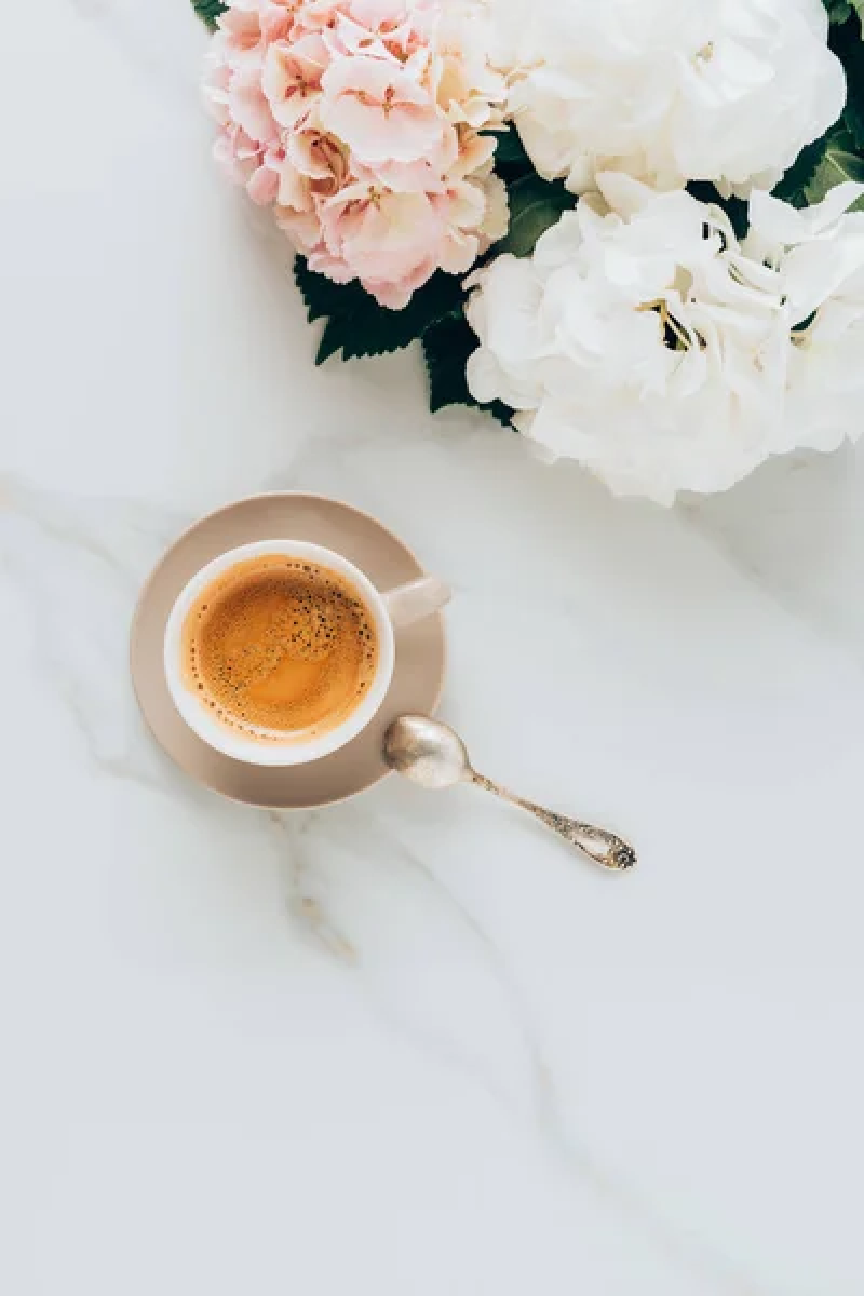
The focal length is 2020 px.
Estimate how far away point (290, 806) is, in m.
0.792
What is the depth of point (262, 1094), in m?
0.822
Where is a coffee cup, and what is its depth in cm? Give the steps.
Pixel: (284, 633)
Endpoints: (173, 703), (437, 579)
Span in pixels = sqrt((437 - 173)^2 + (703 - 579)^2) = 292 px
Actual span: about 11.1 cm
Depth = focal length * actual span / span in pixels = 2020 * 11.1 / 292 = 76.8 cm
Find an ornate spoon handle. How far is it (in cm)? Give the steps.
Pixel: (569, 828)
Endpoints: (469, 776), (633, 862)
Span in pixels = sqrt((633 - 469)^2 + (862 - 776)^2) = 185 px
Actual span: about 7.5 cm
Depth = focal length * actual span / span in pixels = 2020 * 7.5 / 185 = 81.9 cm
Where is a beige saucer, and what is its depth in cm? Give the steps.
Pixel: (288, 528)
Endpoints: (277, 806), (292, 493)
Span in pixels = sqrt((292 - 277)^2 + (806 - 493)^2) = 313 px
Actual span: about 12.3 cm
Depth = focal length * actual span / span in pixels = 2020 * 12.3 / 313 = 79.4 cm
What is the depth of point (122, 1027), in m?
0.817
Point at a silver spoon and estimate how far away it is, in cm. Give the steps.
Pixel: (454, 767)
Endpoints: (387, 731), (633, 862)
Span in pixels = sqrt((633 - 387)^2 + (862 - 731)^2) = 279 px
Actual span: about 10.9 cm
Depth = focal length * actual span / span in pixels = 2020 * 10.9 / 279 = 78.9 cm
